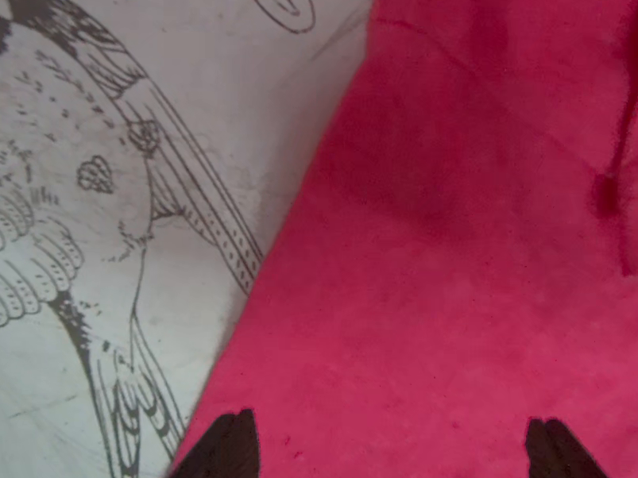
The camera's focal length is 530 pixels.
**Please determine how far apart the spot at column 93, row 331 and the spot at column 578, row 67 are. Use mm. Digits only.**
120

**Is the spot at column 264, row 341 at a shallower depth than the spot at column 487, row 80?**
No.

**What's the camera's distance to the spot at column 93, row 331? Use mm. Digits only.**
133

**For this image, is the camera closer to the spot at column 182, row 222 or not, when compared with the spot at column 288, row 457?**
Yes.

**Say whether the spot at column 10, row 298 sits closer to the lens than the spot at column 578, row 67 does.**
No.

